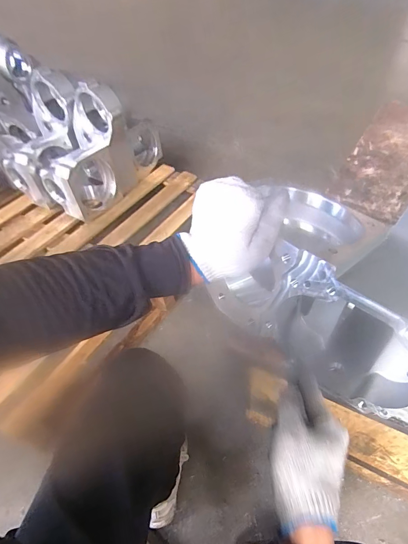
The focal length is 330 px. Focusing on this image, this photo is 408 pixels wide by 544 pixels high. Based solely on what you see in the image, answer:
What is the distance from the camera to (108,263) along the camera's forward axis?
14.13 inches

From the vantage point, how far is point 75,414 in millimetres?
883

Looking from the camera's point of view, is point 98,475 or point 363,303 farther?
point 98,475

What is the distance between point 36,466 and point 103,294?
0.698 meters

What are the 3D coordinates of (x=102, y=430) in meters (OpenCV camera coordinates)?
(-0.276, 0.447, 0.889)

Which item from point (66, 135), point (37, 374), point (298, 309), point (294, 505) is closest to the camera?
point (294, 505)

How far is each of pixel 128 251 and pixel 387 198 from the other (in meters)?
0.591

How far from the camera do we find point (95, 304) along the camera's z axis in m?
0.357

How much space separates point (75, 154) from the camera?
124.9 cm

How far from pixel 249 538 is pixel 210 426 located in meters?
0.333

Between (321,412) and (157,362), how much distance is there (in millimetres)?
753

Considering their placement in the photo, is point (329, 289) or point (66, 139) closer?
point (329, 289)

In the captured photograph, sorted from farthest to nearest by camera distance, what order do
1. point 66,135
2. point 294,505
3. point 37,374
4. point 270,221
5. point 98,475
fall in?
point 66,135
point 37,374
point 98,475
point 270,221
point 294,505

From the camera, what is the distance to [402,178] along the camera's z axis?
0.756 meters

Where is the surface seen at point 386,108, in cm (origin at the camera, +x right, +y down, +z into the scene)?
(50.5, -41.9, 97.2)

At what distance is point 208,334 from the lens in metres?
1.088

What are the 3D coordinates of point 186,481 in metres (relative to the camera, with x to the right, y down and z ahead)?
(-0.053, 0.580, 0.813)

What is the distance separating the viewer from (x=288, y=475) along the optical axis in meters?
0.245

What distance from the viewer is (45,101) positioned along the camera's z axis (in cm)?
133.1

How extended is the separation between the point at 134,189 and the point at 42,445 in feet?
3.094

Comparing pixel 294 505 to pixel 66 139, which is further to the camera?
pixel 66 139

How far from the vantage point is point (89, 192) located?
137.3 cm

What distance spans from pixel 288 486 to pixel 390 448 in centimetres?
52.6
